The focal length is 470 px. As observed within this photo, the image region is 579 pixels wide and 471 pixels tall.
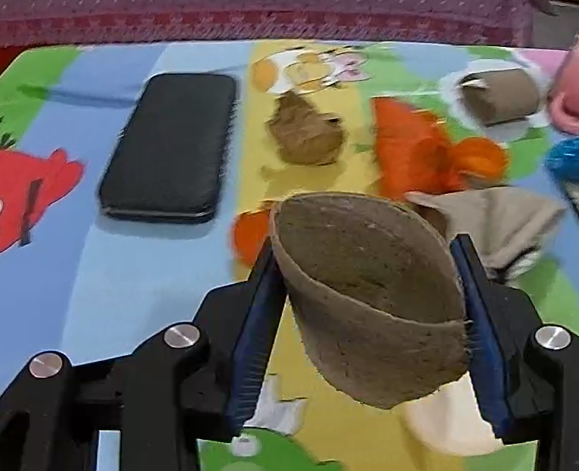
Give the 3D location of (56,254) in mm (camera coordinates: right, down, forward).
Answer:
(-144, 18, 265)

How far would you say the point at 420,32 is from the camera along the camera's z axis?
40.45 inches

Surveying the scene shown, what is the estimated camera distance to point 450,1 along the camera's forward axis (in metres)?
0.964

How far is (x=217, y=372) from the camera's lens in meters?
0.078

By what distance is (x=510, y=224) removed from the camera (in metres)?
0.238

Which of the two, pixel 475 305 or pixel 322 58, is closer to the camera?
pixel 475 305

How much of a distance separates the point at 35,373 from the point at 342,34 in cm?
110.7

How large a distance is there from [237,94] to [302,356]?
0.741ft

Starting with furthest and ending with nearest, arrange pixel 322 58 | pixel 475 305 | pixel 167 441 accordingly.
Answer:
pixel 322 58, pixel 475 305, pixel 167 441

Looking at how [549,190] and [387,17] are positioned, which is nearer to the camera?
[549,190]

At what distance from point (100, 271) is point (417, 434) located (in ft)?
0.617

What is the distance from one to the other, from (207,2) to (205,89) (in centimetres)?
78.2

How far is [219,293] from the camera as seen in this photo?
0.096 metres

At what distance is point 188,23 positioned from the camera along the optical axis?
103.5cm

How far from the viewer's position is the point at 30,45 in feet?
3.509

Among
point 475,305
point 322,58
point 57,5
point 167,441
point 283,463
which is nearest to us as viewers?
point 167,441

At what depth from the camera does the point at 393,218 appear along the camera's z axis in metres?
0.111

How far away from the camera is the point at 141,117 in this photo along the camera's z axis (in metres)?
0.331

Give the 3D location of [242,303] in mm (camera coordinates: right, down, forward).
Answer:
(-9, 14, 93)

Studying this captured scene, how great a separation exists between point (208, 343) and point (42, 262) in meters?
0.224

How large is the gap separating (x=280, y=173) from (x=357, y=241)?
21.2cm

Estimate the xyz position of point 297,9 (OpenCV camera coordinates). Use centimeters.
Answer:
(0.8, -52.2, 100.5)
